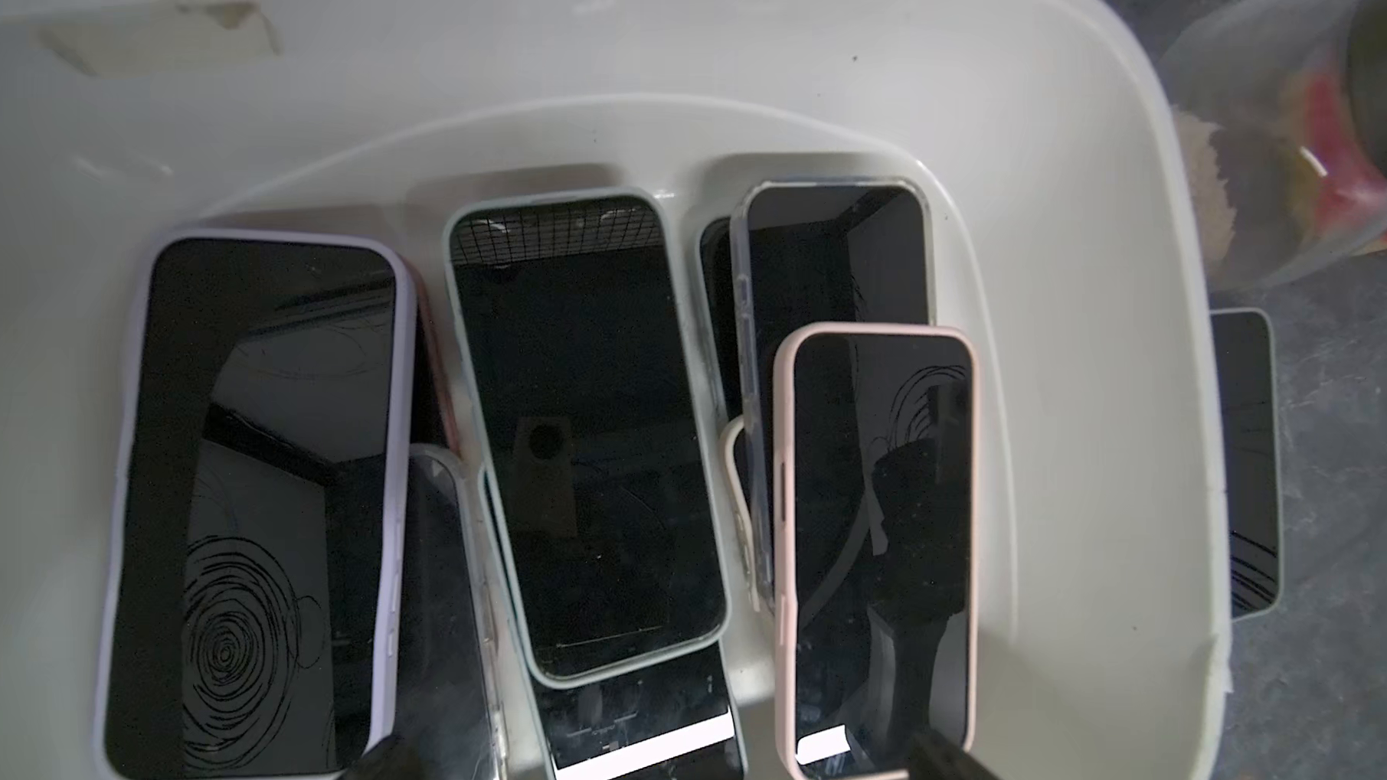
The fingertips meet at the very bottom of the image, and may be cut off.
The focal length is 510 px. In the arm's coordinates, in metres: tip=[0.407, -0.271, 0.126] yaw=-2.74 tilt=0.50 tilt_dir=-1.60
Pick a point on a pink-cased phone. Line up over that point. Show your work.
Pink-cased phone: at (784, 422)
Spot straight below the gripper: (607, 619)
Offset right in the picture ≈ 0.058 m
Offset up in the picture ≈ 0.061 m
Picture right, in the arm's axes = (cos(yaw), sin(yaw)) = (cos(-2.74), sin(-2.74)) = (-0.920, -0.391)
Picture up, in the arm's axes = (-sin(yaw), cos(yaw)) = (0.391, -0.920)
Move = offset right · picture right + offset up · picture up = 0.058 · (-0.920, -0.391) + 0.061 · (0.391, -0.920) = (-0.030, -0.079) m
Goal = tip + move = (0.407, -0.271) + (-0.030, -0.079) = (0.377, -0.350) m
Distance to move = √((-0.030)² + (-0.079)²) = 0.085 m
Lined up already (within 0.02 m)? 0.085 ≥ 0.02, so no
